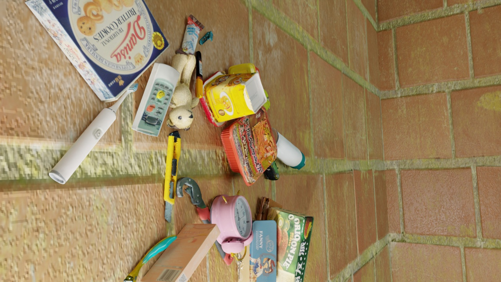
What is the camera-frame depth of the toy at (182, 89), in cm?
73.3
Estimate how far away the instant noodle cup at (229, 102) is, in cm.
84.2
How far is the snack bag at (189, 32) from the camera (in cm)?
79.9
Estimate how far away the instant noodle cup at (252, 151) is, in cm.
92.5
